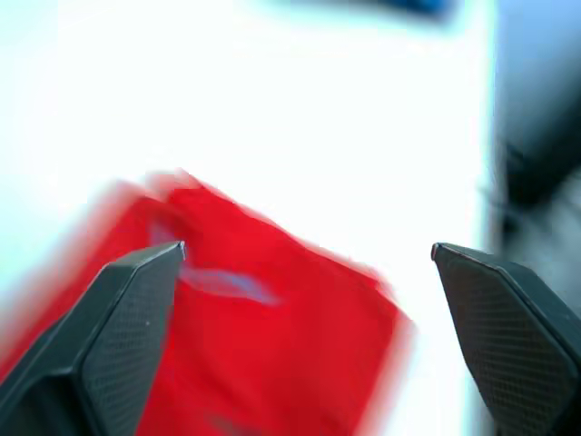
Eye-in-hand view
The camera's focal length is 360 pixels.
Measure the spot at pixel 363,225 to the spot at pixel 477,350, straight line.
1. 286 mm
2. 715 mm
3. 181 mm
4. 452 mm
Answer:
3
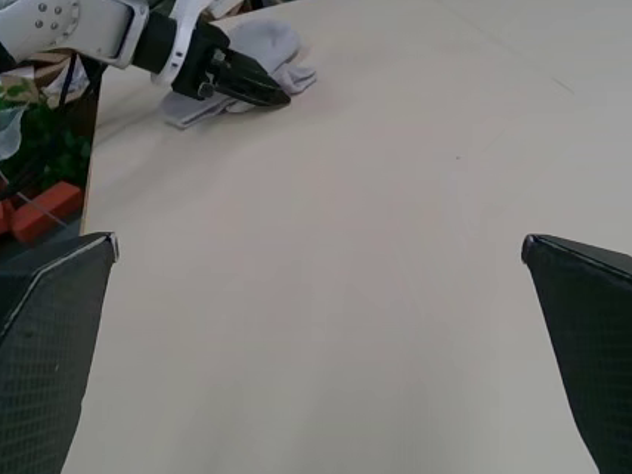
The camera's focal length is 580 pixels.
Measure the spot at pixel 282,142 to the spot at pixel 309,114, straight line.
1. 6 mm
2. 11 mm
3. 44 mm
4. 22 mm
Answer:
3
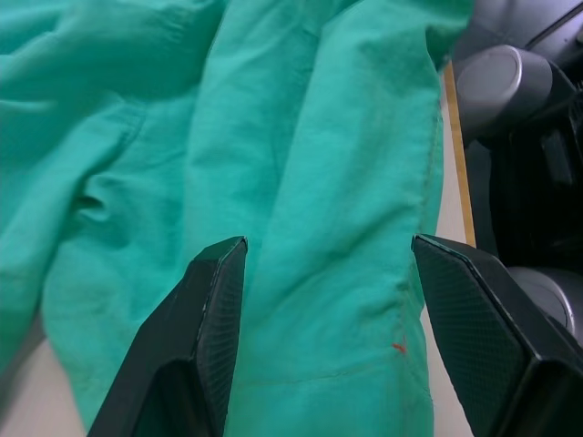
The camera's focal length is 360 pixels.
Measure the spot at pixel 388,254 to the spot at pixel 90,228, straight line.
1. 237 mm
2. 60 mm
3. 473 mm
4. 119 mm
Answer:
4
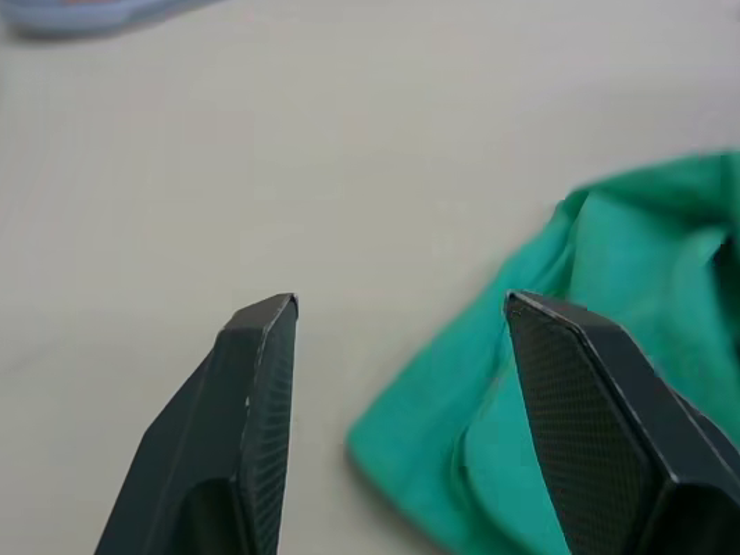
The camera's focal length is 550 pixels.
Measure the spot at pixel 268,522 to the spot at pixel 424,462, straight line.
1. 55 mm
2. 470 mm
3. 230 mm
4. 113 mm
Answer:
4
